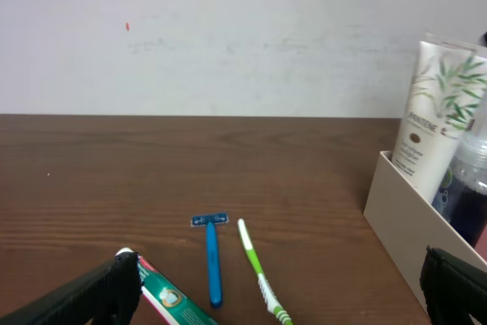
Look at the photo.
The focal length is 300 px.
The physical width of the tube at pixel [458, 65] comes out to 58 mm.
The longest visible dimension of the tube at pixel [458, 65] is 124 mm.
